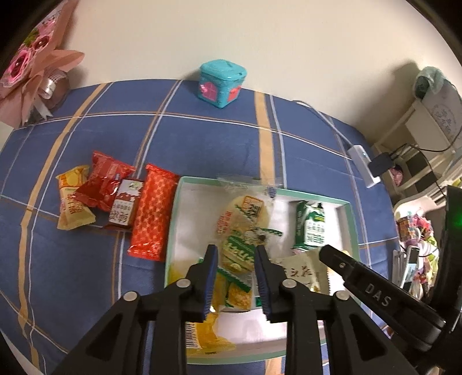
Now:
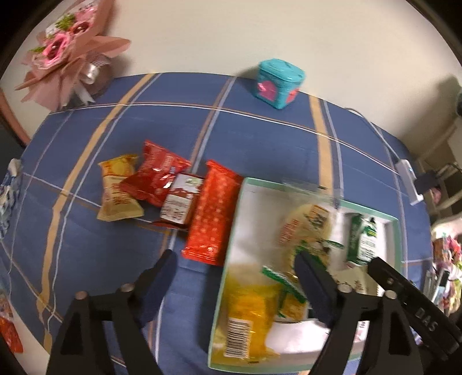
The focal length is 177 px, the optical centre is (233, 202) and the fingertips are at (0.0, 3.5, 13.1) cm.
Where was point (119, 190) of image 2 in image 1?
[73, 200]
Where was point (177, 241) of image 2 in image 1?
[126, 241]
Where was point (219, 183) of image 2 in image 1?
[157, 185]
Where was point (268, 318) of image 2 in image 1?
[215, 309]
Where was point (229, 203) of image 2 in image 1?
[167, 202]
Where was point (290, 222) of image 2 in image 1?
[224, 214]
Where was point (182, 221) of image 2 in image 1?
[127, 223]
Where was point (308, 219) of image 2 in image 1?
[241, 209]
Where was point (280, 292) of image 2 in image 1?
[224, 282]
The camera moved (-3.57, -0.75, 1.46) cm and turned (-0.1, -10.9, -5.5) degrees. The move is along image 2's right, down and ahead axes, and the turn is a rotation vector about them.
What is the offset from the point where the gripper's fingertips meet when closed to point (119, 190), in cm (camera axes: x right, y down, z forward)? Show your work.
In image 1: (73, 200)
Lens distortion: too large to triangulate
Estimated depth ≈ 18.8 cm
Right of the camera ≈ -14.3 cm
Down from the camera ≈ -1.5 cm
From the fingertips = (right, down, depth) − fingertips = (-14.3, -1.5, 18.8) − (0.0, 3.5, 13.1) = (-14.3, -5.0, 5.7) cm
Would closing now pinch that exact spot? no
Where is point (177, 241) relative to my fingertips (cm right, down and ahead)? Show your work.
In image 1: (126, 241)
Lens distortion: too large to triangulate
Estimated depth ≈ 20.7 cm
Right of the camera ≈ -6.9 cm
Down from the camera ≈ 4.7 cm
From the fingertips = (right, down, depth) − fingertips = (-6.9, 4.7, 20.7) − (0.0, 3.5, 13.1) = (-6.9, 1.2, 7.6) cm
Would closing now pinch that exact spot? no
